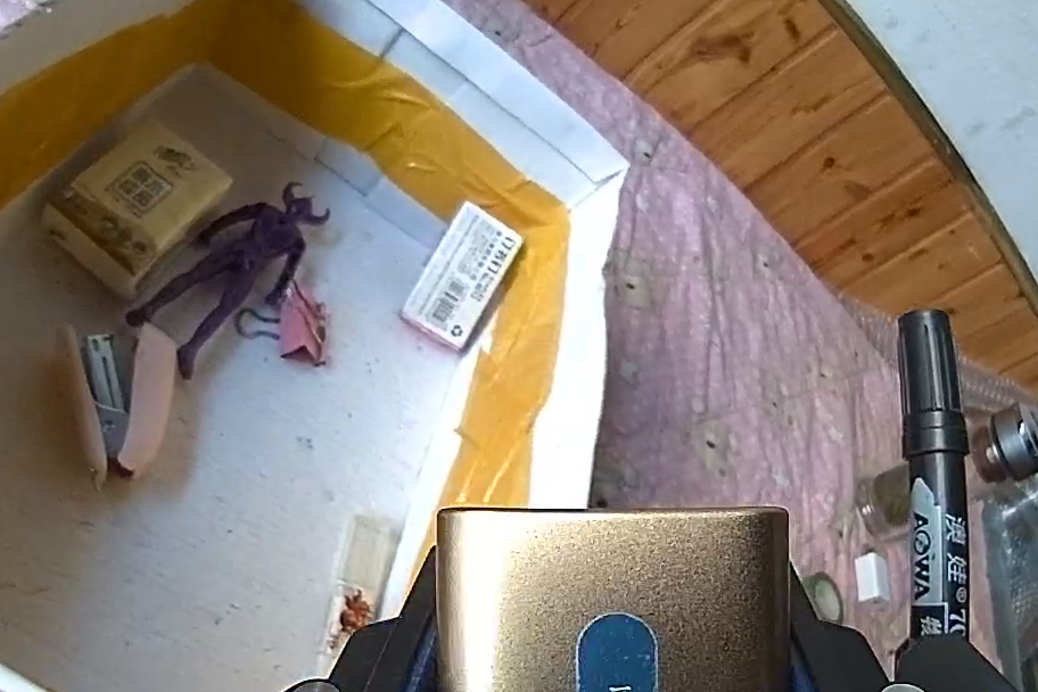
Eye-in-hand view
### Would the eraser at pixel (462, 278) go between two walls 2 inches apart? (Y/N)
Y

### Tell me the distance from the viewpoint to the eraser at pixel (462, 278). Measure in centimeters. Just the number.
35.2

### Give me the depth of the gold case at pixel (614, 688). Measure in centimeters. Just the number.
8.3

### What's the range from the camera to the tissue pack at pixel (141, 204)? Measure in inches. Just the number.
9.4

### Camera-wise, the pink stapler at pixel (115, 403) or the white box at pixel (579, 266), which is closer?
pink stapler

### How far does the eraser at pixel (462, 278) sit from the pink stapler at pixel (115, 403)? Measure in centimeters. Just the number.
18.7

